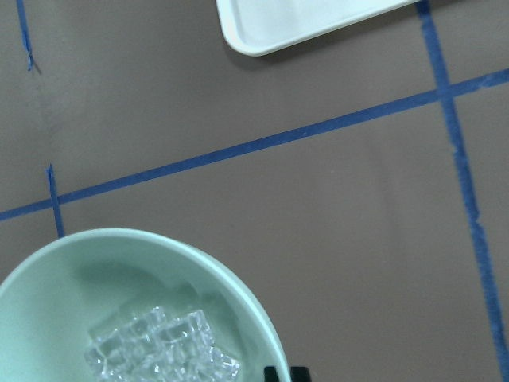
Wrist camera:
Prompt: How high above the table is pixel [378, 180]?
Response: It's 0 mm up.

